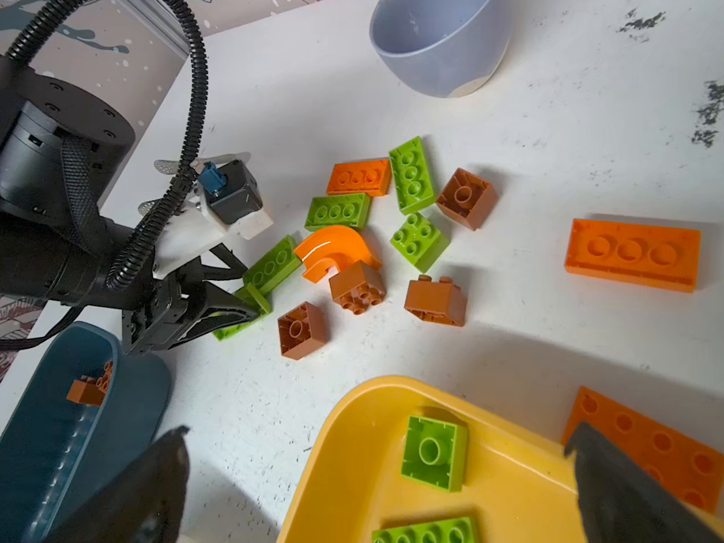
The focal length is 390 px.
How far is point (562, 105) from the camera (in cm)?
30.1
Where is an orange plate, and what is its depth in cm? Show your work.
Location: (647, 255)
Edges: (629, 282), (638, 225)
Span in the image = √((638 − 629)² + (282 − 225)²) = 58 px
Actual span ≈ 3.4 cm
Depth = focal length × actual span / span in the image = 390 × 3.4 / 58 = 22.9 cm
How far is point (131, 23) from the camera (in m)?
0.749
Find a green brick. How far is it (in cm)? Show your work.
Location: (436, 444)
Edges: (404, 449), (465, 459)
Span in the image = √((465 − 404)² + (459 − 449)²) = 62 px
Actual span ≈ 3.6 cm
Depth = focal length × actual span / span in the image = 390 × 3.6 / 62 = 22.6 cm
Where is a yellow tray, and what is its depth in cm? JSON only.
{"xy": [355, 497], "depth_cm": 23.6}
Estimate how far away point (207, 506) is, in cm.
31.4
